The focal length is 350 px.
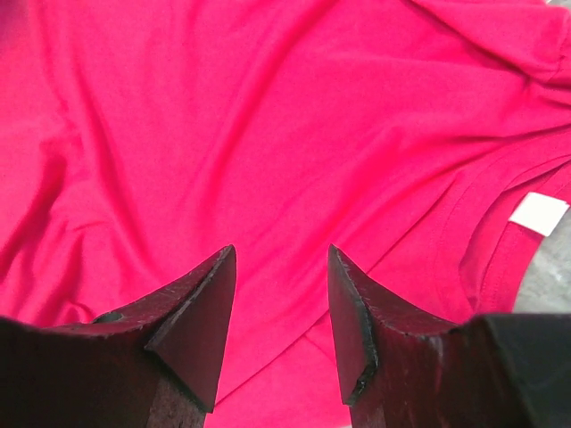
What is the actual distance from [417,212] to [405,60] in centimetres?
11.9

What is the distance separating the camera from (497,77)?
0.256 metres

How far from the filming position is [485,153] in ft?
0.857

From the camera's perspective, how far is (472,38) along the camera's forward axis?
0.258 m

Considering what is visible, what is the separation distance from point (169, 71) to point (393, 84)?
19.0cm

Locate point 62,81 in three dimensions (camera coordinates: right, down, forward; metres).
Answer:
(-0.214, -0.122, 0.323)

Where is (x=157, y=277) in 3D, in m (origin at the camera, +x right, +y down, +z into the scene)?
(-0.119, 0.058, 0.308)

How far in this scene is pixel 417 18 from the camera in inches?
10.70

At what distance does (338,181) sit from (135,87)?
20.0 cm

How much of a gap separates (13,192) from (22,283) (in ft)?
0.286

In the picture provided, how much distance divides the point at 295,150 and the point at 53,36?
255 millimetres

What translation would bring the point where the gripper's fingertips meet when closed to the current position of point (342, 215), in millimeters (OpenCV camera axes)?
(44, -16, 128)

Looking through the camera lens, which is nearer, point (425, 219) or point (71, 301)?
point (425, 219)

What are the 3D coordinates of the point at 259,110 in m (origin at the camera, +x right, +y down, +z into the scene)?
(-0.028, -0.085, 0.291)

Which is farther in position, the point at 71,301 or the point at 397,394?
the point at 71,301

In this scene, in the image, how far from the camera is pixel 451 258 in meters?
0.266

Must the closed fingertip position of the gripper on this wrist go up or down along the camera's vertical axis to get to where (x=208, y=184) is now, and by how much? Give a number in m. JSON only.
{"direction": "up", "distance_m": 0.042}

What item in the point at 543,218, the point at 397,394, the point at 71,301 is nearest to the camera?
the point at 397,394

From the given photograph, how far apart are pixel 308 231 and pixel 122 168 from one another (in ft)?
0.579

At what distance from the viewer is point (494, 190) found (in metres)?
0.261

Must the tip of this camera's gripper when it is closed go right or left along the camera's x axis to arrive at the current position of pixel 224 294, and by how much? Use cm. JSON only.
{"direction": "left", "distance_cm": 1.9}

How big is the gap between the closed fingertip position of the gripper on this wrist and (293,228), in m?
0.137

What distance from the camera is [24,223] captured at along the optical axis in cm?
31.2

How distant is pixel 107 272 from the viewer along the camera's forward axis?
0.317 metres

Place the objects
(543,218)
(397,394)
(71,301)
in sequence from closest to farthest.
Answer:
1. (397,394)
2. (543,218)
3. (71,301)

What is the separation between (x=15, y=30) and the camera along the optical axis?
0.330 meters

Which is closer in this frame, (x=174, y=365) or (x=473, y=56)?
(x=174, y=365)
